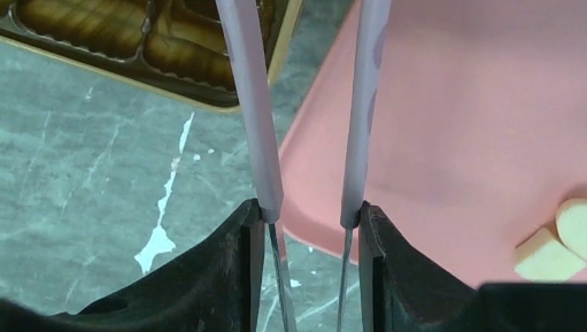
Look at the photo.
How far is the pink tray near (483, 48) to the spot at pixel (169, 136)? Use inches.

6.1 inches

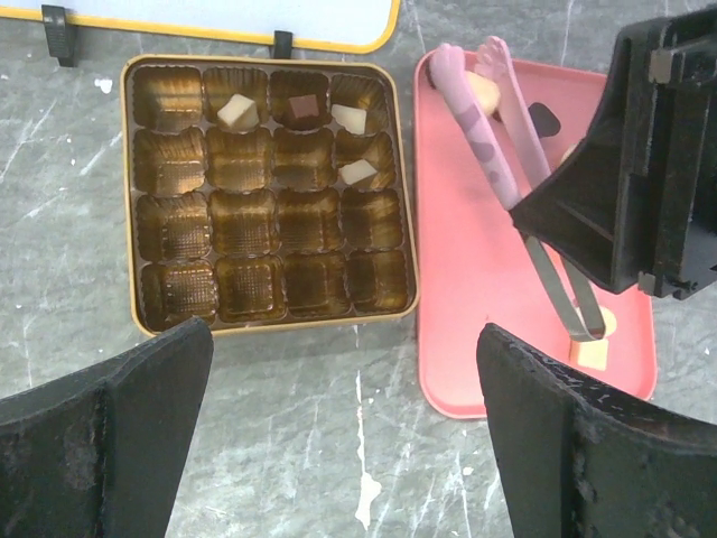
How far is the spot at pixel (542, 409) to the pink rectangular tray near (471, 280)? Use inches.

12.2 inches

